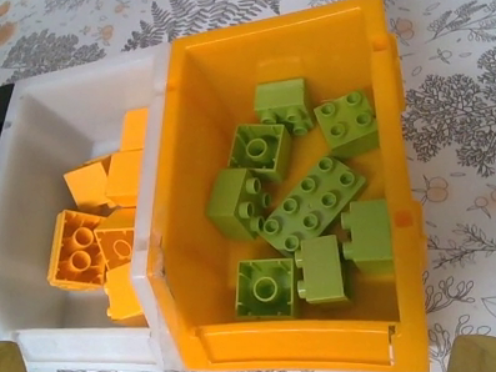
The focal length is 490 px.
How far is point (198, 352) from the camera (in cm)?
24.2
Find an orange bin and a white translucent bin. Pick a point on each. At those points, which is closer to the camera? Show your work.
Orange bin: at (336, 45), depth: about 26.8 cm
White translucent bin: at (65, 114), depth: about 34.4 cm
Comparison: 26.8 < 34.4
Answer: orange bin
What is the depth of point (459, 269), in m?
0.25
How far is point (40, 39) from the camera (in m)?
0.47
